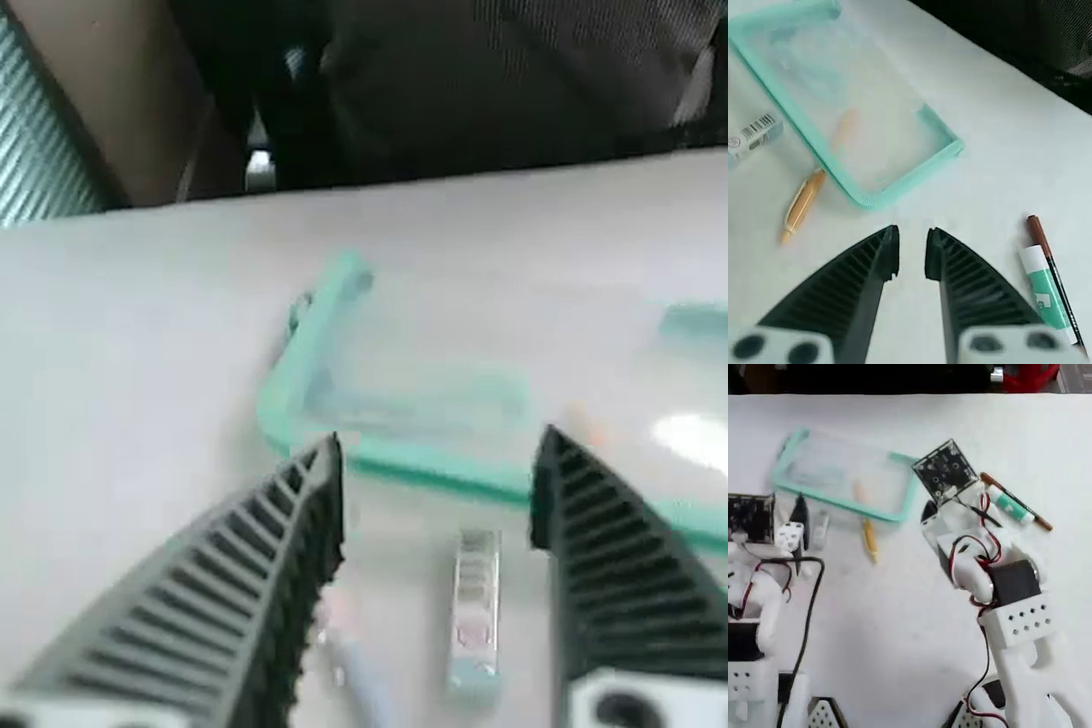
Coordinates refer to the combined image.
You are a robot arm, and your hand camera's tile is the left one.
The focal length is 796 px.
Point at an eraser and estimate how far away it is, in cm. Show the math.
Location: (474, 636)
Edges: (452, 615), (499, 616)
Apparent size = sqrt((499 - 452)**2 + (616 - 615)**2) = 47 px
Physical size ~ 1.5 cm
Depth = focal length * physical size / apparent size = 796 * 1.5 / 47 = 25.4 cm
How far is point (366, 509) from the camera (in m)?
0.30
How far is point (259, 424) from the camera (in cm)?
33.9
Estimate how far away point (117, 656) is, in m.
0.08
